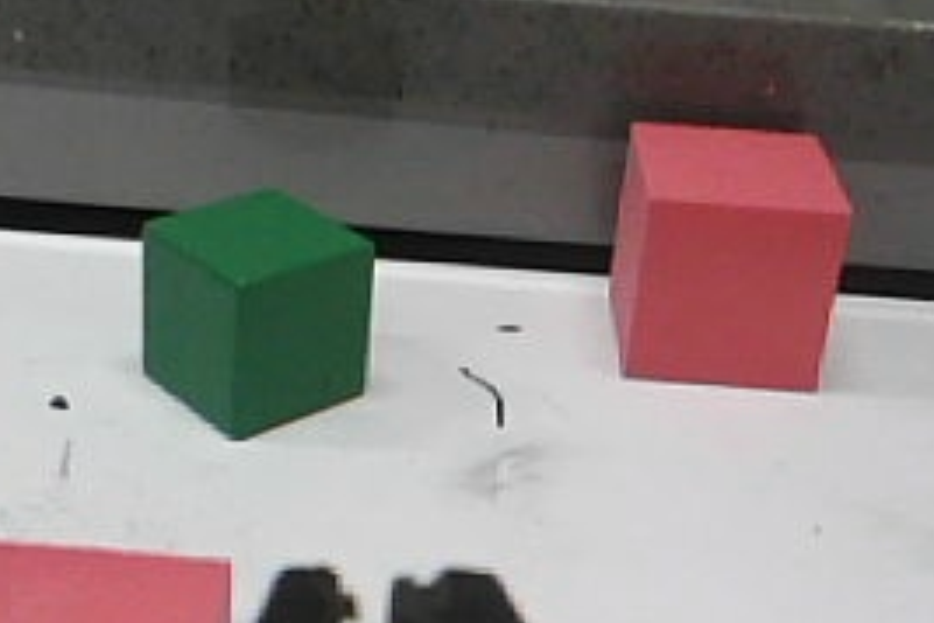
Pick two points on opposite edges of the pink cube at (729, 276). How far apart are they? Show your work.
True span ≈ 7.9 cm
Edges: (721, 384), (741, 132)
Span in pixels = √((741 - 721)² + (384 - 132)²) = 253 px
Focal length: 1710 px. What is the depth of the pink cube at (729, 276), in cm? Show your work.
Depth = focal length × true span / span in pixels = 1710 × 7.9 / 253 = 53.4 cm
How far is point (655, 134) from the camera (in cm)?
53.7
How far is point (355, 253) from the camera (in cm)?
47.5
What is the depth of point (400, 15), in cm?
54.7
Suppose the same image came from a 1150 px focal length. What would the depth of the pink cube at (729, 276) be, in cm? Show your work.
Depth = focal length × true span / span in pixels = 1150 × 7.9 / 253 = 35.9 cm
